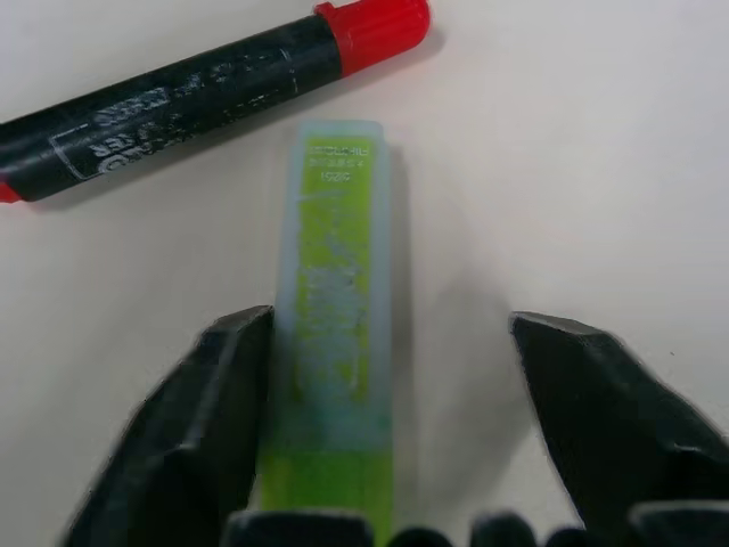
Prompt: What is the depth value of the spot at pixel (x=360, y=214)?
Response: 4.1 in

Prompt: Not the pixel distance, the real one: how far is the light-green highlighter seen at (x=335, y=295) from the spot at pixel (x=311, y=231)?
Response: 0.7 in

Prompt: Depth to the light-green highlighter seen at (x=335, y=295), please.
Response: 3.8 in

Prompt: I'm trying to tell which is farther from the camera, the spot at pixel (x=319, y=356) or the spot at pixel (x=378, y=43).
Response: the spot at pixel (x=378, y=43)

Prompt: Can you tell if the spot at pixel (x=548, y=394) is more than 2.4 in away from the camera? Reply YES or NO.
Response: YES

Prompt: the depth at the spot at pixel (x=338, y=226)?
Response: 4.1 in

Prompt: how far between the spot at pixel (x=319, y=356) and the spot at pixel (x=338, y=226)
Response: 1.2 in

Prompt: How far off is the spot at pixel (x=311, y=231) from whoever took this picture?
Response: 4.0 in

